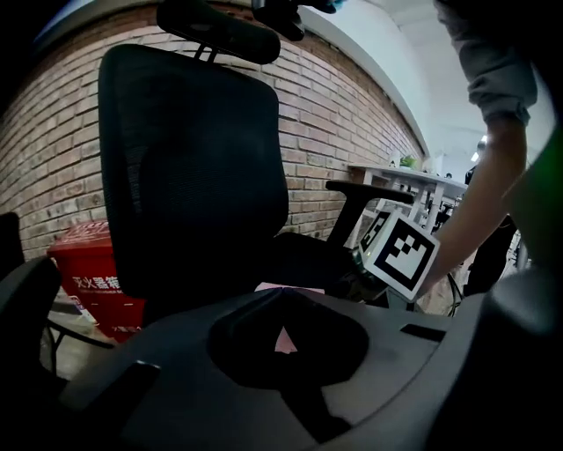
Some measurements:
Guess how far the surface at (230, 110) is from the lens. Around 27.7 centimeters.
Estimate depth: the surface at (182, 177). I'd estimate 21.1 centimeters.
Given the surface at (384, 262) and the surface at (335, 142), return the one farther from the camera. That's the surface at (335, 142).
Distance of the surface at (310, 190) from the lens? 65.1 centimeters from the camera.
